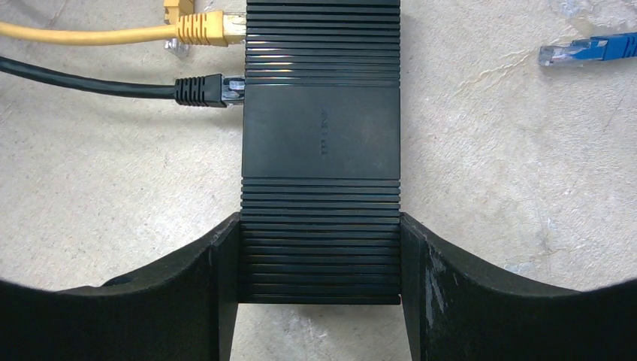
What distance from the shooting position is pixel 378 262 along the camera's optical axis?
0.441 feet

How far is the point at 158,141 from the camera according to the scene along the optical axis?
0.176 meters

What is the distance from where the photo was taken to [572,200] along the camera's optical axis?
149 millimetres

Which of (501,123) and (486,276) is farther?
(501,123)

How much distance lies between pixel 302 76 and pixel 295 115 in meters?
0.017

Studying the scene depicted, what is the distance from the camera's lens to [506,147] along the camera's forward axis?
154 millimetres

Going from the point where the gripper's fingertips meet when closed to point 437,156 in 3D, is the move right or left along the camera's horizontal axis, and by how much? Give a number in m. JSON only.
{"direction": "right", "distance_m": 0.057}

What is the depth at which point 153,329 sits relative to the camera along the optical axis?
0.081 metres

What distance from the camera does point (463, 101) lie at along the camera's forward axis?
0.158m

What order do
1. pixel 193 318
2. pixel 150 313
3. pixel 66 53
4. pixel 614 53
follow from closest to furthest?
pixel 150 313 < pixel 193 318 < pixel 614 53 < pixel 66 53

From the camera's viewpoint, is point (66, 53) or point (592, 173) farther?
point (66, 53)

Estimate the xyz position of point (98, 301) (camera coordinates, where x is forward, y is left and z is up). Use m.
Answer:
(0.061, 0.043, -0.022)

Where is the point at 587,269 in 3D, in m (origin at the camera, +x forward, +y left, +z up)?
(0.147, -0.120, -0.038)

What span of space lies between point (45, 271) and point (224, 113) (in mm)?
135

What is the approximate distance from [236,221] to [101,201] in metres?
0.096

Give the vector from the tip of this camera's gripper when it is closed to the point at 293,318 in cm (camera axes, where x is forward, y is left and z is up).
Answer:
(1.4, 1.4, -4.0)

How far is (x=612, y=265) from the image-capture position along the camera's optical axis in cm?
14.6

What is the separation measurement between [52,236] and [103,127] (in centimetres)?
6.8

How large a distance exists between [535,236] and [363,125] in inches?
3.78

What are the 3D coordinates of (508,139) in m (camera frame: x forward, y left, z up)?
(0.154, -0.087, 0.022)

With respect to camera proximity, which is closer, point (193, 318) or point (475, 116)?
point (193, 318)

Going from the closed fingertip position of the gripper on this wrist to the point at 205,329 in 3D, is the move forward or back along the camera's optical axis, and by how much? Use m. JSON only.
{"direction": "back", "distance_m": 0.040}

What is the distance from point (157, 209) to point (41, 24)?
132 millimetres

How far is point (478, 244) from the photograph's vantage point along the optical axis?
0.153 meters

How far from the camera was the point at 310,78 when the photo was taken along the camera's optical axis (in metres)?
0.138

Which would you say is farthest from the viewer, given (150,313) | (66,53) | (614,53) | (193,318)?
(66,53)

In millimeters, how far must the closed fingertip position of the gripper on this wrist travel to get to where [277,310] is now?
46
